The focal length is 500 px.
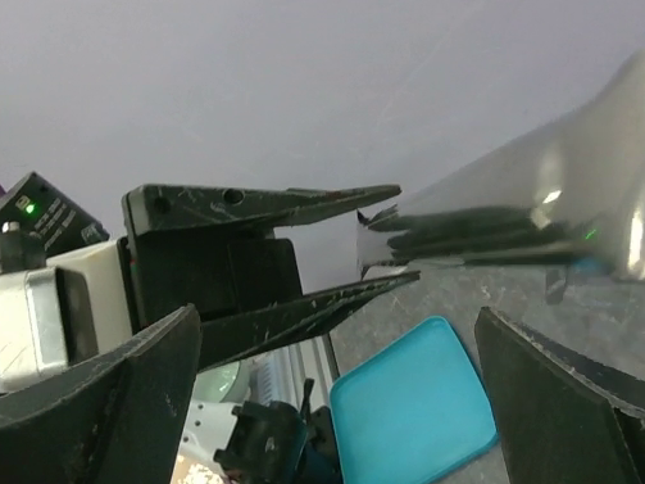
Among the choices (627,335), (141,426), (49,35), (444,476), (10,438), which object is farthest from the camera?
(49,35)

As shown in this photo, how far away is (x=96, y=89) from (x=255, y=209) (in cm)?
48.1

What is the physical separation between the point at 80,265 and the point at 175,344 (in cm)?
10.9

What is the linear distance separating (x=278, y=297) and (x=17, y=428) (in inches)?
7.03

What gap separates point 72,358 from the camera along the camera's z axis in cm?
19.1

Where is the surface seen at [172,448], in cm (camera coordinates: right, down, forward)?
(-3.7, 5.2, 12.5)

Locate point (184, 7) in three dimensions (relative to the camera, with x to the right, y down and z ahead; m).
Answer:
(-0.159, -0.270, 0.586)

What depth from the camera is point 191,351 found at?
0.142m

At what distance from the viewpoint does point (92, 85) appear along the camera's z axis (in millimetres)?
617

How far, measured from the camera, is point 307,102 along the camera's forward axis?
0.664 metres

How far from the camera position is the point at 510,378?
117 millimetres

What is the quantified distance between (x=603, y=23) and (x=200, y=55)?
537mm

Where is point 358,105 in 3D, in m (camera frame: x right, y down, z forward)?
(0.049, -0.183, 0.677)

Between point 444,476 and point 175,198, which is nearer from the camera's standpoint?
point 175,198

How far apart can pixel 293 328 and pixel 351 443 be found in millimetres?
411

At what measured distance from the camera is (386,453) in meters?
0.551

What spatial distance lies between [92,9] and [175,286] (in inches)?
19.18

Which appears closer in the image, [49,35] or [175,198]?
[175,198]

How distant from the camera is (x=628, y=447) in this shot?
69 mm

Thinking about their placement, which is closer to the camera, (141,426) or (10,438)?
(10,438)

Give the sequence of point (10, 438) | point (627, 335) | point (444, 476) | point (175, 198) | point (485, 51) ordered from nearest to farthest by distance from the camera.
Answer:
point (10, 438) < point (175, 198) < point (627, 335) < point (444, 476) < point (485, 51)

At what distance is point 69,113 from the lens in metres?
0.631

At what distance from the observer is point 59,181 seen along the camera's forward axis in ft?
2.209
